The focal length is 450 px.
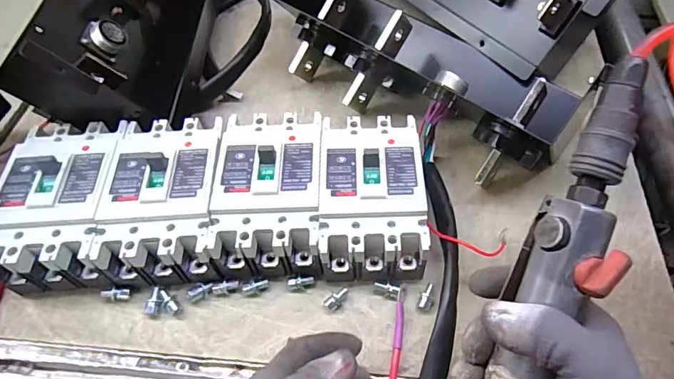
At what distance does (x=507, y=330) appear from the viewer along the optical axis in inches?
9.06

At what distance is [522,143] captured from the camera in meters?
0.416

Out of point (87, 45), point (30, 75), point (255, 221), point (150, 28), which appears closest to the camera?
point (255, 221)

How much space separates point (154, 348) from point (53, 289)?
0.106 meters

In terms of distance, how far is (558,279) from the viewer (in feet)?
0.788

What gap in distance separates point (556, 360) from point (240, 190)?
0.913 ft

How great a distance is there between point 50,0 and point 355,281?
446mm

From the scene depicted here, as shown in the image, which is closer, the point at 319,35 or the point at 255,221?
the point at 255,221

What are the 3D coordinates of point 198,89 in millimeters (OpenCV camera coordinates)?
(-153, -113, 526)

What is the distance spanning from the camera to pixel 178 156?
423mm

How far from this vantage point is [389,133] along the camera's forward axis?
43.8 cm

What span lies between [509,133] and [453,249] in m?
0.127

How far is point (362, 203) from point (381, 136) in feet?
0.268

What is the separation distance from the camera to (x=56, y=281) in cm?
41.3

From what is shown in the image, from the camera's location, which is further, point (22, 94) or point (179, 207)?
point (22, 94)

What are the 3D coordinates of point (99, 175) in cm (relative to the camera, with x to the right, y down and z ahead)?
(-20.6, -1.2, 41.6)

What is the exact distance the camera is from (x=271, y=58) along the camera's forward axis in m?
0.597

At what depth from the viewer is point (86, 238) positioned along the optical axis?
391mm

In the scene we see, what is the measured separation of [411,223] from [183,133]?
236mm

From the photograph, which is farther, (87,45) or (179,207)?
(87,45)

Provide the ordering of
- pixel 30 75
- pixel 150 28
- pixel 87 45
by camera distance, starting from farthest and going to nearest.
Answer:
pixel 150 28 > pixel 87 45 > pixel 30 75

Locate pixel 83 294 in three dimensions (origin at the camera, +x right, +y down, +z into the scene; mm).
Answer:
(-227, 95, 431)

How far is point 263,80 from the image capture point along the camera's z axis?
580 mm
